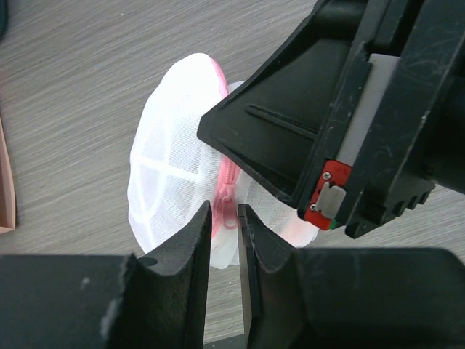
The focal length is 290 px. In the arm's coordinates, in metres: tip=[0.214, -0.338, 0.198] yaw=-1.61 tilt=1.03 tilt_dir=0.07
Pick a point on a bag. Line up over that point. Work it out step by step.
Bag: pixel (178, 172)
Spot straight below the gripper: (226, 211)
Error right in the picture ≈ -0.030 m
Error up in the picture ≈ 0.023 m
Picture right, in the arm's axes = (cos(yaw), sin(yaw)) = (cos(-1.61), sin(-1.61)) = (-0.039, -0.999)
Picture up, in the arm's axes = (-sin(yaw), cos(yaw)) = (0.999, -0.039)
Move = error right * picture right + error up * picture up = -0.030 * (-0.039, -0.999) + 0.023 * (0.999, -0.039) = (0.024, 0.029) m
Goal = tip + move = (0.214, -0.338) + (0.024, 0.029) = (0.238, -0.309) m
Length of the move = sqrt(0.024^2 + 0.029^2) = 0.038 m
Lined up before moving (within 0.02 m)? 0.038 >= 0.02, so no
